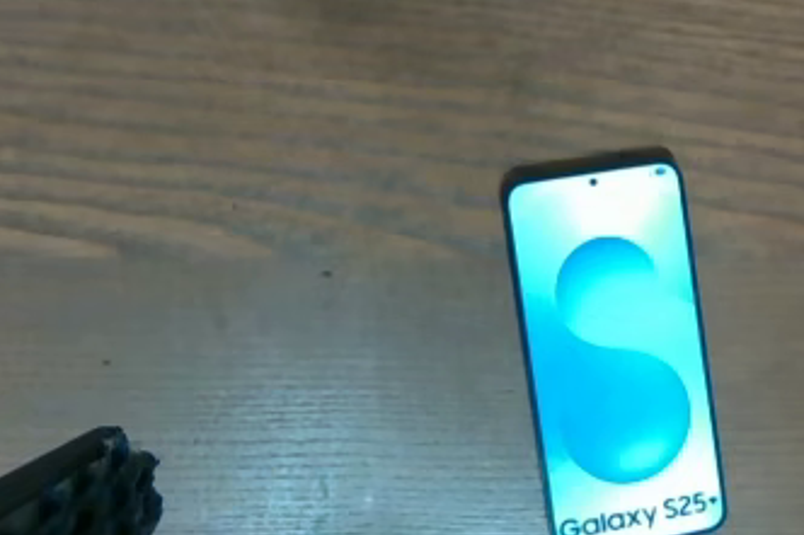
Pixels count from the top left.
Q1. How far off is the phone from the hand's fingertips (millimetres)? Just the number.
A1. 228

